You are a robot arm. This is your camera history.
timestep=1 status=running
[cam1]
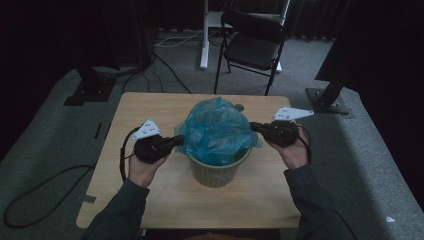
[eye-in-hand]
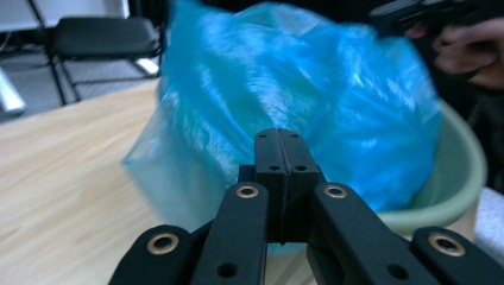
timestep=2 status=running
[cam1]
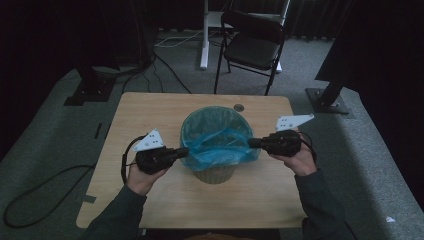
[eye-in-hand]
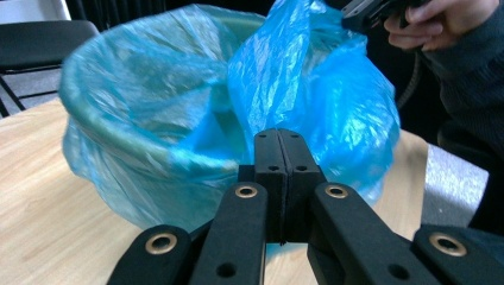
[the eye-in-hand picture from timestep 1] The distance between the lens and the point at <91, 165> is 13.8 inches.
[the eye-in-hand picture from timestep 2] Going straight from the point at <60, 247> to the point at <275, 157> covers 11.6 inches.
